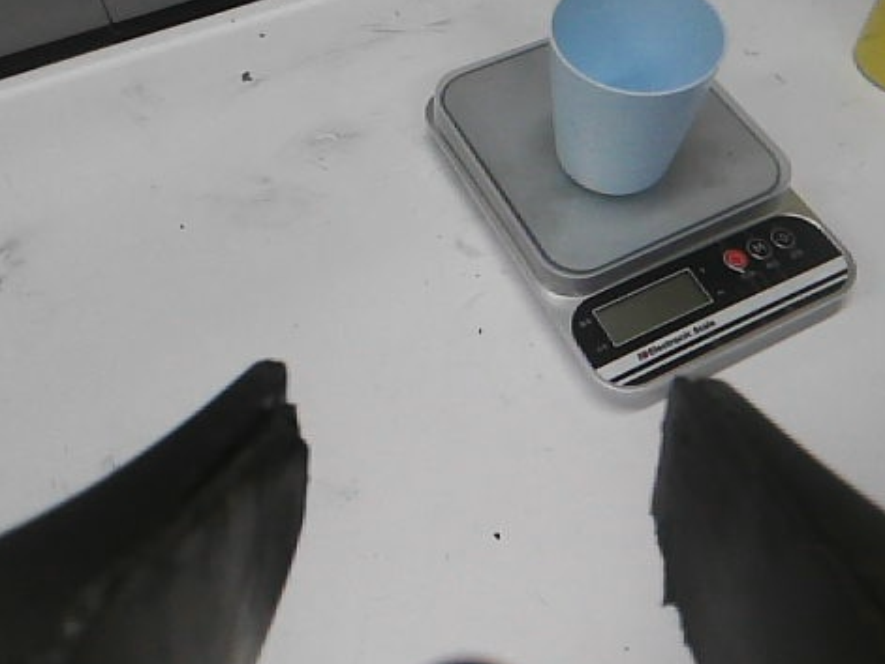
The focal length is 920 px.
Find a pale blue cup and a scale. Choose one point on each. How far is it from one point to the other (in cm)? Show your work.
Pale blue cup: pixel (636, 38), depth: about 43.3 cm
Scale: pixel (669, 281), depth: about 43.3 cm
Offset in the image plane: about 11.5 cm
Depth offset = 43.3 - 43.3 = 0.0 cm
Distance = sqrt(offset in the image plane^2 + depth offset^2) = sqrt(11.5^2 + 0.0^2) = 11.5 cm
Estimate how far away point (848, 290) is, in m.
0.44
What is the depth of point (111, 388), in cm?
41.7
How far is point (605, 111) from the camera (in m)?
0.38
